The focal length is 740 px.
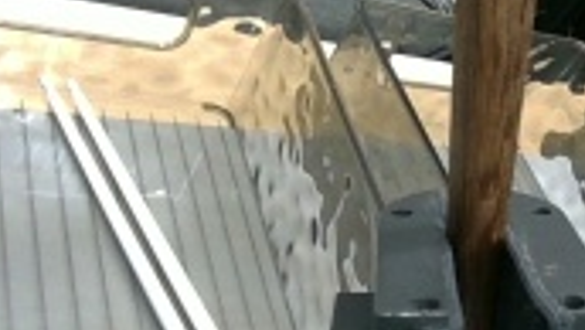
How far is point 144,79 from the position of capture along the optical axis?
1.076ft

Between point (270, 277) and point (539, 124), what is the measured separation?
206 mm

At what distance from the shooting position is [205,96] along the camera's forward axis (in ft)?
1.123

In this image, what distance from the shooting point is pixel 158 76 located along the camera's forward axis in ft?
1.077

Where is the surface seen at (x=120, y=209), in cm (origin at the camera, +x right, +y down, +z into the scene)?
(-6.3, 1.7, 29.0)

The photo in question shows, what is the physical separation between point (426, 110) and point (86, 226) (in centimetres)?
19.2

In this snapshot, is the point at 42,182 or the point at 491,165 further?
the point at 42,182

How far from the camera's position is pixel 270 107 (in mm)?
317

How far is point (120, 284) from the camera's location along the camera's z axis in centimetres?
27.1

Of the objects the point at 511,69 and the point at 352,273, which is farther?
the point at 352,273

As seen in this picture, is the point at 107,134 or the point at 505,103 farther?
the point at 107,134

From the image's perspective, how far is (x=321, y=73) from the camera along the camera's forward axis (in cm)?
28.1

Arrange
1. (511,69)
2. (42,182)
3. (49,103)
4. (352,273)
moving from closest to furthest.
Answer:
(511,69) → (352,273) → (42,182) → (49,103)

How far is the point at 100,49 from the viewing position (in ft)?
1.027

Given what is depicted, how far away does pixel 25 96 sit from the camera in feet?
1.022

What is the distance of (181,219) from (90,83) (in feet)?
0.234

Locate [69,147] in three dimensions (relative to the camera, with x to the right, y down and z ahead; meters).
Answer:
(-0.085, -0.006, 0.303)

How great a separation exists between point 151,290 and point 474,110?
0.207 meters

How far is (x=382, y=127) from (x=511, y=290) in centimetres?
21.4

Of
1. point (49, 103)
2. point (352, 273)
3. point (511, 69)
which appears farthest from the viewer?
point (49, 103)

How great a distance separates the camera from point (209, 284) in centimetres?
28.4

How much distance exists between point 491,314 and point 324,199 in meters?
0.179

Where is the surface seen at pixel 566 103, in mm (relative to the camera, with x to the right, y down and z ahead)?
(155, -35, 402)
